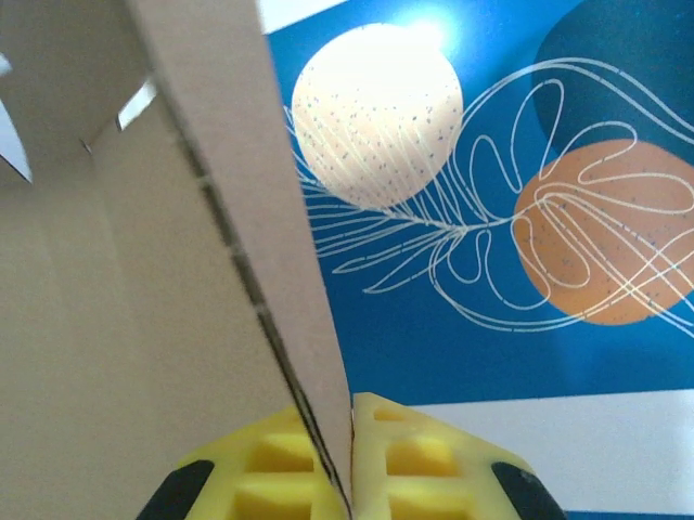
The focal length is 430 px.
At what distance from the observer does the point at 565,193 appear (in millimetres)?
374

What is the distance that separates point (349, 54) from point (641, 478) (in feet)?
1.617

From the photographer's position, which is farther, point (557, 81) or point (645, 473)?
point (645, 473)

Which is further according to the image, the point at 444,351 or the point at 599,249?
the point at 444,351

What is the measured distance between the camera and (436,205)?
41.3 centimetres

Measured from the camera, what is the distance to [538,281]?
15.58 inches

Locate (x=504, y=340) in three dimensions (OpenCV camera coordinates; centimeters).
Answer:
(15.7, 7.9, 41.7)

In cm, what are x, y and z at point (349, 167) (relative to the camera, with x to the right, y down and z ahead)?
(0.5, -9.4, 43.4)

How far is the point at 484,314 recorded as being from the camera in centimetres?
41.9

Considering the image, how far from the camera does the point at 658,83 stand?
0.337 metres

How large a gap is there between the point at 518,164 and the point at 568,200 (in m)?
0.054

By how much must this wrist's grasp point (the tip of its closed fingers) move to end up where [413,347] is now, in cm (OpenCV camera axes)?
(7.1, 5.8, 35.6)

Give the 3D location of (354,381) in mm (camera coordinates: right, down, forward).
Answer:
(10, 138, 481)

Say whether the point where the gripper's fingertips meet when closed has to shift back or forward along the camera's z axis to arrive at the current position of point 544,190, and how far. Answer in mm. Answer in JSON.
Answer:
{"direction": "forward", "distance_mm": 285}

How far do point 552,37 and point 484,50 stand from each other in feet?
0.180

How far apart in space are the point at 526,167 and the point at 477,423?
0.262 m

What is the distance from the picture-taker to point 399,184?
42.1cm

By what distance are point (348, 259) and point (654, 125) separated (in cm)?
29.3

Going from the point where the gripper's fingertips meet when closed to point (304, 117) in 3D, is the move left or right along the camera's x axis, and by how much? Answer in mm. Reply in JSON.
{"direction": "left", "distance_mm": 43}

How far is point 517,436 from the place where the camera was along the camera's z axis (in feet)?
1.418

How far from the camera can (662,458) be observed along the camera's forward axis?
1.286 ft

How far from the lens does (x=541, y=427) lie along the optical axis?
1.386ft

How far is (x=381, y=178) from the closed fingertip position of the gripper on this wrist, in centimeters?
35.3

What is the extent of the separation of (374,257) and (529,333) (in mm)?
168
